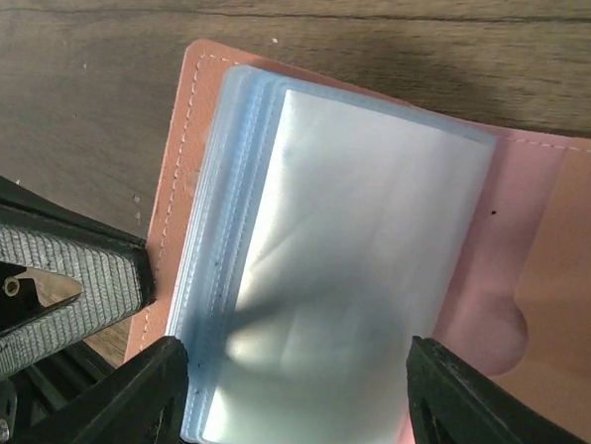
Q1. How far does the camera sit from pixel column 424, row 386? [mm] Reply in plain English.
A1. The camera is 89 millimeters from pixel column 424, row 386.

Q2. Guess how far pixel column 471, row 349 is from the lens. [mm] Reply in plain English.
A2. Around 108 millimeters.

Q3. From the camera, how far is pixel column 343, row 114? [mm] Reply in plain English.
A3. Somewhere near 87 millimeters.

Q4. Compute the depth of pixel column 452, row 102 in camera coordinates. [mm] Reply in plain English.
A4. Around 111 millimeters.

Q5. In this picture, how far from the camera is pixel column 486, row 335? [mm] Reply in plain English.
A5. It's roughly 106 millimeters from the lens.

Q6. Please report the distance between the lens and pixel column 400, row 394. [mm] Reply in plain English.
A6. 100 millimeters or so.

Q7. What's the camera's distance to pixel column 397, row 251? [mm] Reply in plain English.
A7. Pixel column 397, row 251 sits about 93 millimeters away.

